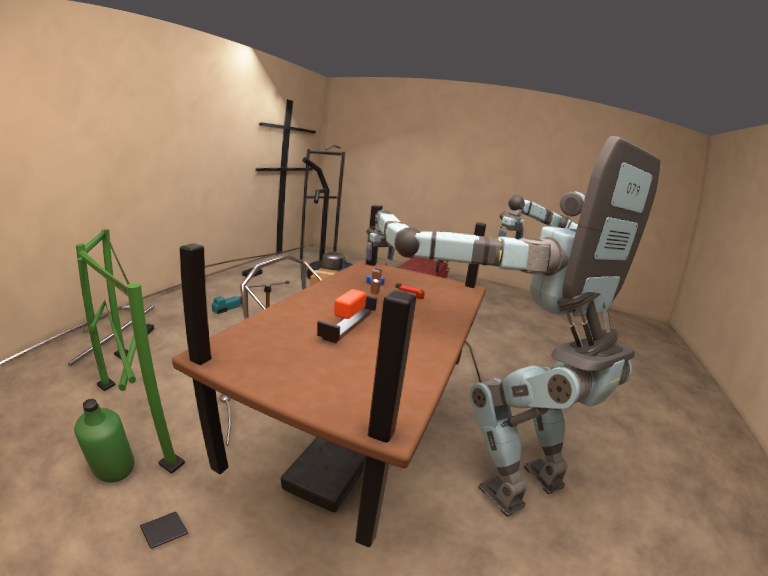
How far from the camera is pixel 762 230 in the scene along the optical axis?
2170mm

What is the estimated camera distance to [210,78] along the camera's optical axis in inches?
120.00

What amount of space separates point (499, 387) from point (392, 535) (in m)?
0.764

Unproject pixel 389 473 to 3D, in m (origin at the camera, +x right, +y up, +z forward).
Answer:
(0.026, -0.886, 1.641)

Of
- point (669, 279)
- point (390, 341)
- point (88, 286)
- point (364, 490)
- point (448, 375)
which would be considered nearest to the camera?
point (390, 341)

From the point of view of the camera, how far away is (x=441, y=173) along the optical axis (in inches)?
188.11

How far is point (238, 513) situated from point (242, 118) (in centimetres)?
380.9

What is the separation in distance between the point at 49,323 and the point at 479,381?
3311 millimetres

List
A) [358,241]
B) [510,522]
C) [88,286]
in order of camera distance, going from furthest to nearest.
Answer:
1. [358,241]
2. [88,286]
3. [510,522]

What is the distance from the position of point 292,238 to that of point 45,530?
4707 millimetres

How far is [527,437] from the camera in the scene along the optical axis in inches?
76.97

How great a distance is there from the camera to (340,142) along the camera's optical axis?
5.165 meters

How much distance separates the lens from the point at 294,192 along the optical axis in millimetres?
5000

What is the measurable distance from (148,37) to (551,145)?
14.889 feet

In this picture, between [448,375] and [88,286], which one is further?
[88,286]

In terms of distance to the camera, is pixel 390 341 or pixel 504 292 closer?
pixel 390 341

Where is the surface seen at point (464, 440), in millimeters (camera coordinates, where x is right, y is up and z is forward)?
(443, -839, 1914)

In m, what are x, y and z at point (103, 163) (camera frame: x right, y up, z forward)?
(-2.236, 0.993, 2.288)

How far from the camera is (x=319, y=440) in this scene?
1.686 meters

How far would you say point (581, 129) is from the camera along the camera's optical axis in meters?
3.946

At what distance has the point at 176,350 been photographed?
7.829ft

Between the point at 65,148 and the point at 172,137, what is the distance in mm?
1097
